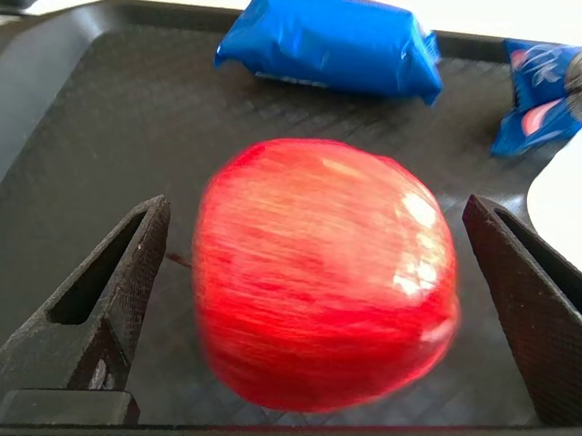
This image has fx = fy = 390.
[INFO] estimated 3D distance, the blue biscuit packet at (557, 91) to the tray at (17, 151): 28 cm
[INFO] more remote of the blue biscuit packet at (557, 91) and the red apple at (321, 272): The blue biscuit packet
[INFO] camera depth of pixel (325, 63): 21 cm
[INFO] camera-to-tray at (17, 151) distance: 21 cm
